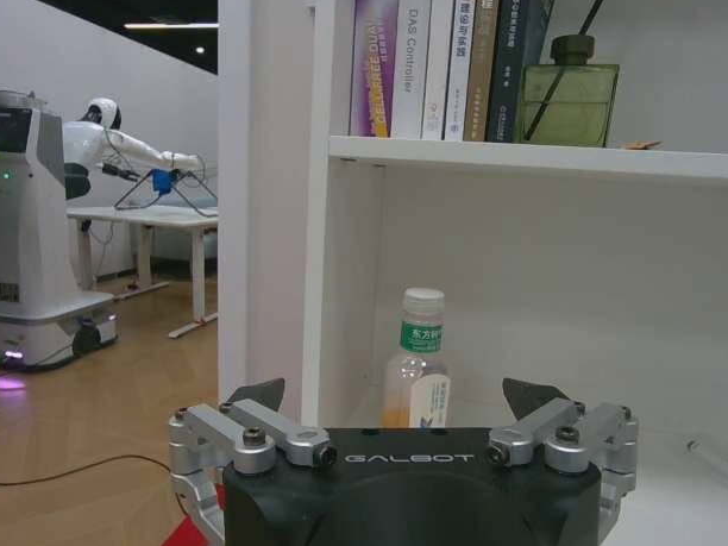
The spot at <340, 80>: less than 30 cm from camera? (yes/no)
no

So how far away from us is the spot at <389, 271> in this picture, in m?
That's 0.676 m.

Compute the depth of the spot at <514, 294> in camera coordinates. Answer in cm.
Roughly 63.8 cm.

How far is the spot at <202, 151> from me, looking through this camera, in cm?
Its depth is about 519.4 cm.

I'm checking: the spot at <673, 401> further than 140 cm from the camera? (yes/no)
no

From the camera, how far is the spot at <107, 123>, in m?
Roughly 2.755 m from the viewpoint.

